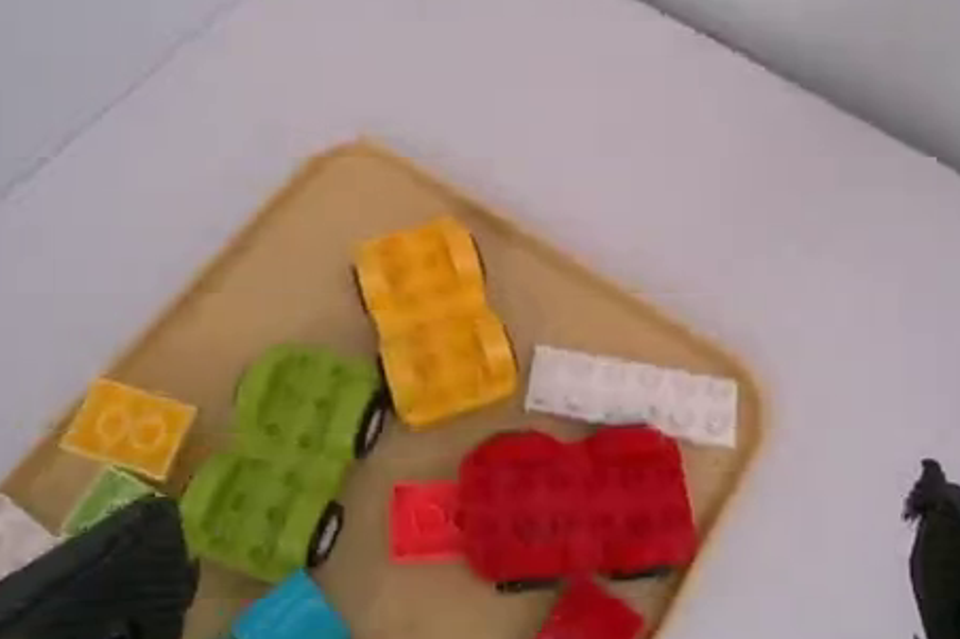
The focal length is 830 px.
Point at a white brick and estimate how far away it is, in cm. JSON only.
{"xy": [633, 395], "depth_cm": 38.1}
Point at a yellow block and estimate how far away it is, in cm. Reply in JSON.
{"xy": [126, 425], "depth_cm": 35.1}
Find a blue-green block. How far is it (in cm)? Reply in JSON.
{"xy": [292, 631], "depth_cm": 31.0}
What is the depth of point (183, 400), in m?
0.378
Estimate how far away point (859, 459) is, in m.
0.384
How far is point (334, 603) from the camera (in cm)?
34.1
